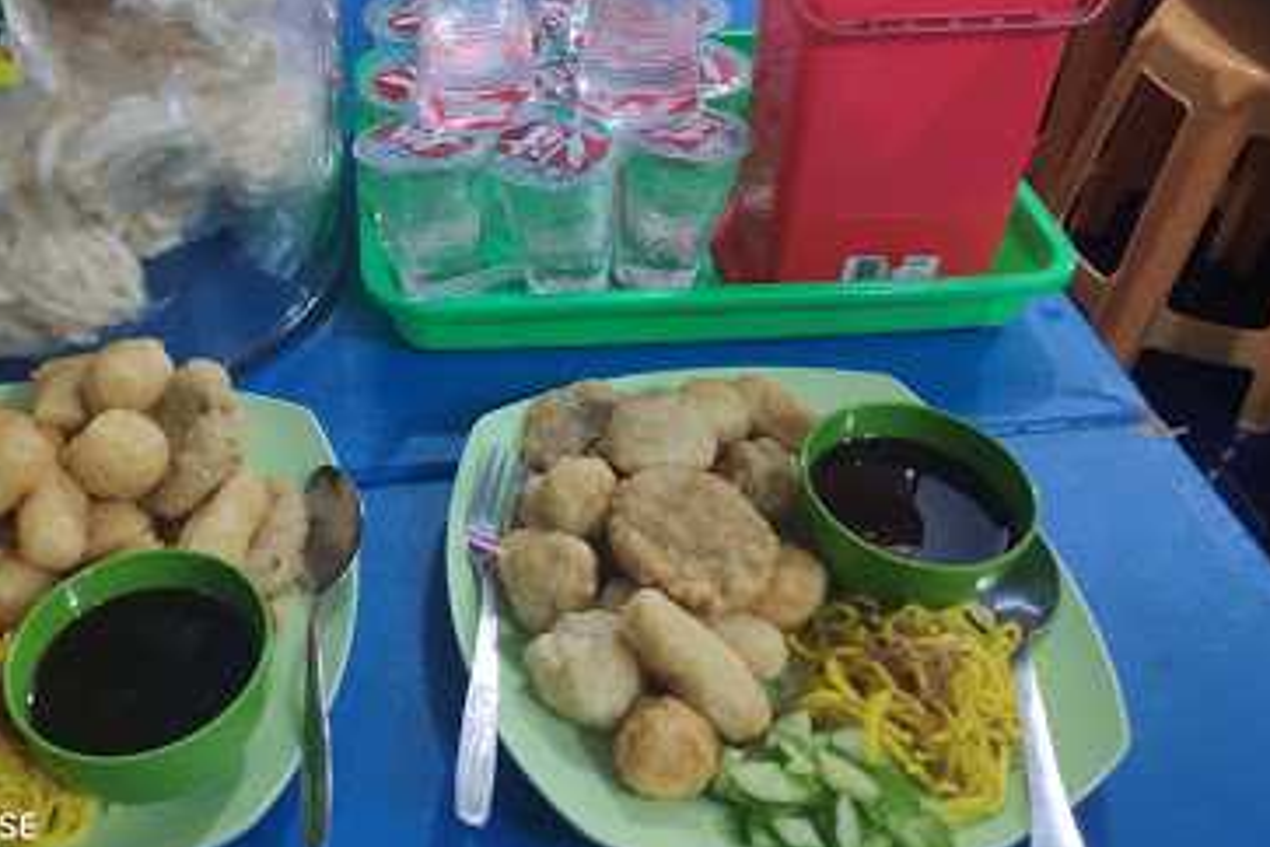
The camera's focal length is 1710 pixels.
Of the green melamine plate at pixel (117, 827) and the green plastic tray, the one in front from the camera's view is the green melamine plate.
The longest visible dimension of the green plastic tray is three hundred fifty-nine millimetres.
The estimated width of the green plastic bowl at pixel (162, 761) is ninety-nine millimetres.
